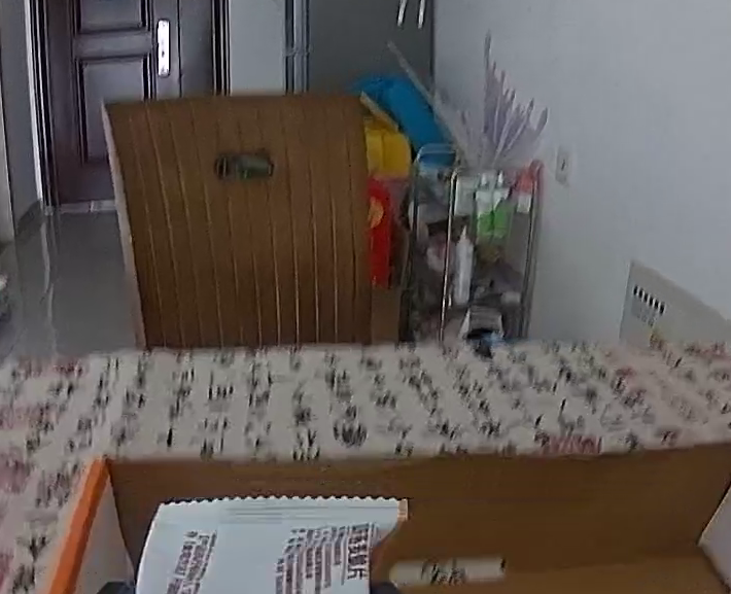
Question: What's the camera depth reading for the surface at column 497, row 439? No need to be exact. Reply in plain English.
Answer: Somewhere near 0.49 m.

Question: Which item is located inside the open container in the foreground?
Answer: A white packet with printed text and a serrated top edge is inside the open container.

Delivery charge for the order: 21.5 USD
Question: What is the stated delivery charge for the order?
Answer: 21.5 USD

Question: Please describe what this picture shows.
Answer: The picture shows an indoor room with an open cardboard box holding a white packet in the foreground, a patterned cloth-like surface, a brown slatted chair back, a cluttered shelf rack and a dark door behind.

